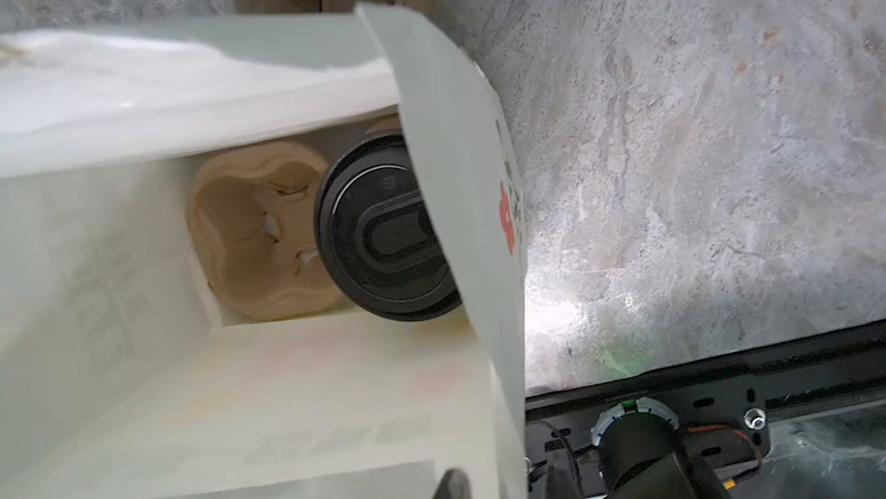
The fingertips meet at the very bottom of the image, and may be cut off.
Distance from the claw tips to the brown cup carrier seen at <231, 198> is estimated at 26.7 centimeters.
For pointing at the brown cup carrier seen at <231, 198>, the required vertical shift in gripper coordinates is down.
